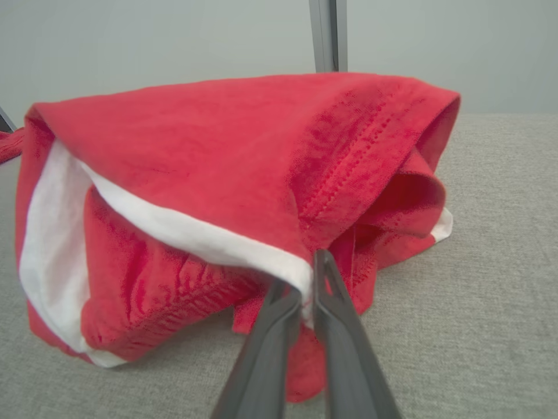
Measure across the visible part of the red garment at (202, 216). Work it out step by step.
Actual size ≈ 16.9 cm
Opposite edges: (16, 243), (440, 183)
Size in pixels = sqrt((440 - 16)^2 + (243 - 183)^2) = 428 px
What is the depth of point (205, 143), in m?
0.112
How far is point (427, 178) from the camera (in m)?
0.103
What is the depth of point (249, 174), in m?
0.094
